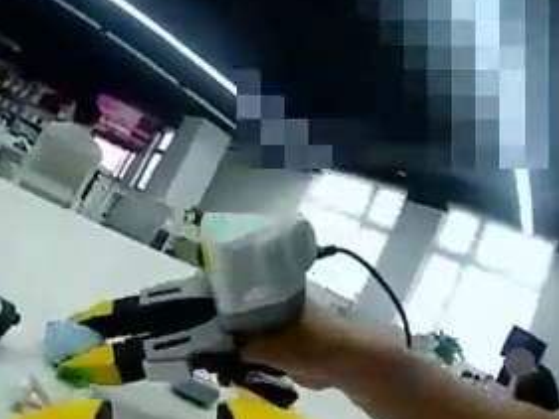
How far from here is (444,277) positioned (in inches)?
191.58

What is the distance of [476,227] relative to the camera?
4903 mm

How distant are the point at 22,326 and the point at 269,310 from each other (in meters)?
0.209

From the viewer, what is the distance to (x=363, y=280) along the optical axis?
5.309 meters

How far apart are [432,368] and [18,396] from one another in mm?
303

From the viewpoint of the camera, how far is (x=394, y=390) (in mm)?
296

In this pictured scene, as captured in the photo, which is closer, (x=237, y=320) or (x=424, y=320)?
(x=237, y=320)

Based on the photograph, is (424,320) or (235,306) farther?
(424,320)

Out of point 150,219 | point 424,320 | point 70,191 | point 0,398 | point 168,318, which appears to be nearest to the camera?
point 0,398

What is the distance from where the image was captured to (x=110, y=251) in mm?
866

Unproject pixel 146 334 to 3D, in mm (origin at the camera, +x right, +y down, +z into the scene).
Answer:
(-104, 103, 317)

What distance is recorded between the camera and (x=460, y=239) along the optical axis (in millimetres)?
4963

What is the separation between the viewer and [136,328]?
313 millimetres

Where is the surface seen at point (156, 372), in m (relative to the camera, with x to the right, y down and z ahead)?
(-0.081, 0.115, 0.267)

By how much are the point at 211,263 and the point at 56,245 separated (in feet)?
1.601

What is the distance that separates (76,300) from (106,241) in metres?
0.541

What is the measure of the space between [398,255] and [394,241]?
0.654 ft

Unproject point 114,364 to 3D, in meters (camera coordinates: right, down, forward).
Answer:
(-0.110, 0.110, 0.261)

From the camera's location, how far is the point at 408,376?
0.979 ft

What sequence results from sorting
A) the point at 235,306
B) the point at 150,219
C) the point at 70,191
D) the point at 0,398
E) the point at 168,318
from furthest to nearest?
1. the point at 150,219
2. the point at 70,191
3. the point at 168,318
4. the point at 235,306
5. the point at 0,398

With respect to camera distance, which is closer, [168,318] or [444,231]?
[168,318]

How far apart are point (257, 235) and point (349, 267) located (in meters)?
5.328

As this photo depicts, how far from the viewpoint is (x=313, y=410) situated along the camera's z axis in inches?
21.16
